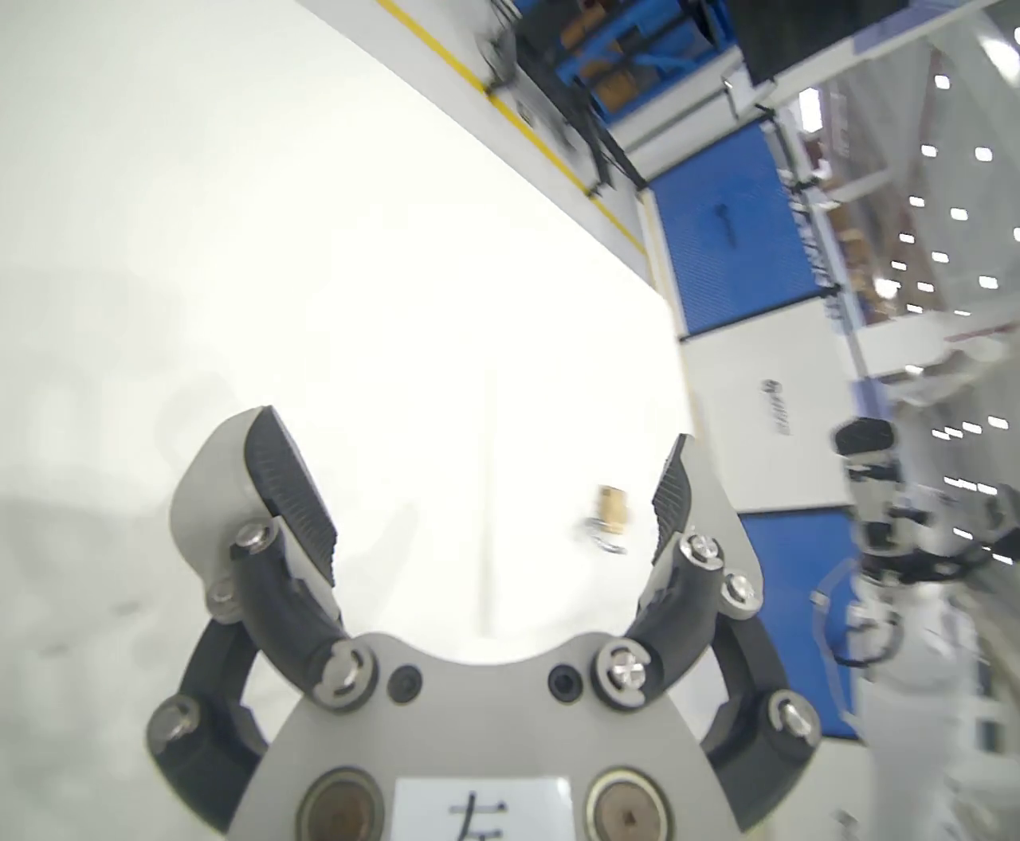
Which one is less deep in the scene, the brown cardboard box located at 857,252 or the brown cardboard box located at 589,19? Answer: The brown cardboard box located at 589,19
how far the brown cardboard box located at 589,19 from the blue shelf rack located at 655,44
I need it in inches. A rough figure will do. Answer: 15 in
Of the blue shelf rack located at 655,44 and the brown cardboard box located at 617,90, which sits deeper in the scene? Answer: The brown cardboard box
